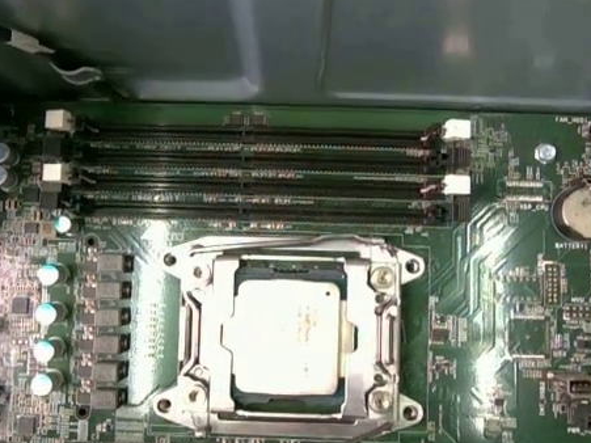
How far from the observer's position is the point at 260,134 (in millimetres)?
204

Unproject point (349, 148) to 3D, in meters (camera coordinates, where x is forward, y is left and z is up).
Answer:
(0.206, -0.021, 0.028)

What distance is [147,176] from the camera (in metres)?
0.204

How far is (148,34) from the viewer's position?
0.551 feet

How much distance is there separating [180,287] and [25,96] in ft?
0.326

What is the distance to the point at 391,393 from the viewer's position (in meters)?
0.190

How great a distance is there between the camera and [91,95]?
0.674 ft

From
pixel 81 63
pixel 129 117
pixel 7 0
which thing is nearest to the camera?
pixel 7 0

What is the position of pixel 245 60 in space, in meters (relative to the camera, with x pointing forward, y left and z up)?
(0.182, 0.017, 0.055)

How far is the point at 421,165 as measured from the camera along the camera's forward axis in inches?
7.96

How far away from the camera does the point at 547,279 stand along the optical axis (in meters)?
0.202

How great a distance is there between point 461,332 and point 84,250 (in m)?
0.151

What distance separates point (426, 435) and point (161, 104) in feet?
0.544

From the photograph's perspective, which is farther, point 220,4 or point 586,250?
point 586,250

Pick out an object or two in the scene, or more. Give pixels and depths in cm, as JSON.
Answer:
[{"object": "cpu cover", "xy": [384, 333], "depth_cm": 19.3}]

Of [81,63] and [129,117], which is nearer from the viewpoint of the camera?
[81,63]

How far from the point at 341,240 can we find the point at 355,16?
8.4cm

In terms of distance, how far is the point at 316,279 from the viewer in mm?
196
